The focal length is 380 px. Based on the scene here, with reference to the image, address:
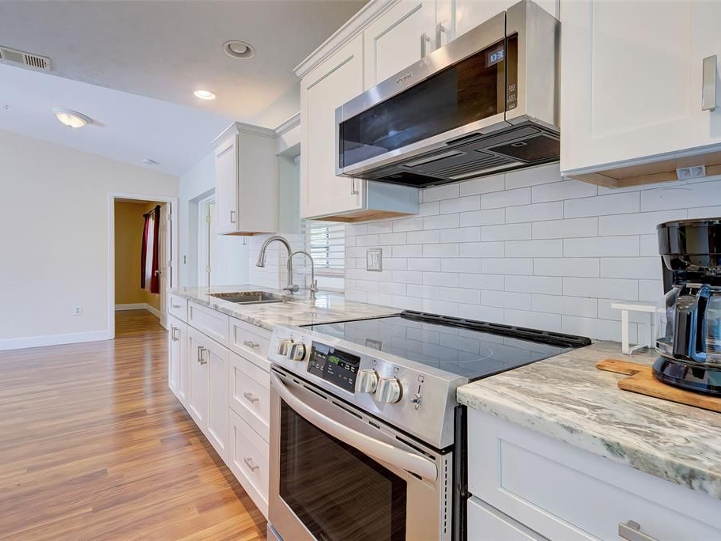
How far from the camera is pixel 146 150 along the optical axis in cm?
470

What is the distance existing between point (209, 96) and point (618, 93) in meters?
2.78

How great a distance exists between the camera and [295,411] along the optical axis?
49.8 inches

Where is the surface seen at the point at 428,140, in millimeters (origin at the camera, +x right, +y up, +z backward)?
(203, 395, -1156)

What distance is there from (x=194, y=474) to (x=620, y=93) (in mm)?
2384

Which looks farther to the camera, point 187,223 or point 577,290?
point 187,223

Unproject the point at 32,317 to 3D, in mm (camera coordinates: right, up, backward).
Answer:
(-4227, -606, -4670)

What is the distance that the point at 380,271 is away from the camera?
1982 mm

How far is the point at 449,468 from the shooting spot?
785mm

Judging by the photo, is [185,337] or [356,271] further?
[185,337]

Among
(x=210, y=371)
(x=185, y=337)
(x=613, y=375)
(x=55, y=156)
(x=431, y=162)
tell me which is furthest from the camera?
(x=55, y=156)

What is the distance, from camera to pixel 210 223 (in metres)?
5.32

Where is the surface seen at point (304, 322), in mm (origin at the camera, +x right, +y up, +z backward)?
(-223, -205, -1481)

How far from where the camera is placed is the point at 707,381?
0.69m

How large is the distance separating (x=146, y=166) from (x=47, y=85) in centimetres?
225

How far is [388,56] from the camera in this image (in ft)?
4.83

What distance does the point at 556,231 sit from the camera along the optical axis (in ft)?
4.20

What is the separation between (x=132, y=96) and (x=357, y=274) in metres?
2.79

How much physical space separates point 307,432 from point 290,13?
1.90 m

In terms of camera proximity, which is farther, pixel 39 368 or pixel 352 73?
pixel 39 368

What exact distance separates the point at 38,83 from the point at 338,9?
302 cm

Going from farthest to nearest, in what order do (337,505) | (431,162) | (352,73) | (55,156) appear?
(55,156) → (352,73) → (431,162) → (337,505)

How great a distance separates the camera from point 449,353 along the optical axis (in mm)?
1038
